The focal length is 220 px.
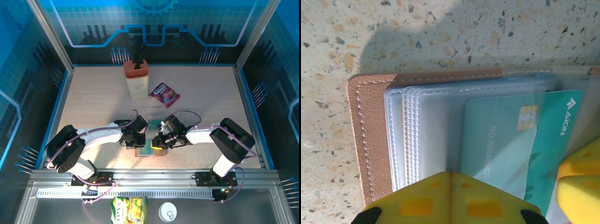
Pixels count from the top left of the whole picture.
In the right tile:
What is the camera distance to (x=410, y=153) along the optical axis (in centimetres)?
8.9

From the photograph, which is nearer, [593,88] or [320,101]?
[320,101]

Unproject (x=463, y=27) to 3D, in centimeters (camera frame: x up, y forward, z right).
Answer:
(3.1, 8.1, 0.5)

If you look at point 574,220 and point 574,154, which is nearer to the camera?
point 574,220

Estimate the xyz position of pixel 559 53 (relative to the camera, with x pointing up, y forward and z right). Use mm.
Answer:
(26, 98, 48)

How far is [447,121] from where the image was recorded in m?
0.08

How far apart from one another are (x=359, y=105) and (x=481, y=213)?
0.182 feet

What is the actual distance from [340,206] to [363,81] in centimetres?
6.0

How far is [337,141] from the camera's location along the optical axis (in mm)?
86

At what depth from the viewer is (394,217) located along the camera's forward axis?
2.40 inches

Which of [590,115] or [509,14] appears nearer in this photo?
[509,14]

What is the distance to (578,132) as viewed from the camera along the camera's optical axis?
11.3 centimetres

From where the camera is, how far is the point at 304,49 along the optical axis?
0.07m

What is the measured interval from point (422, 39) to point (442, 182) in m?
0.05

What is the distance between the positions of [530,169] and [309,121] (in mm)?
97

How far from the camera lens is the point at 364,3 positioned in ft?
0.22

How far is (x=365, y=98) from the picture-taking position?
3.16 inches
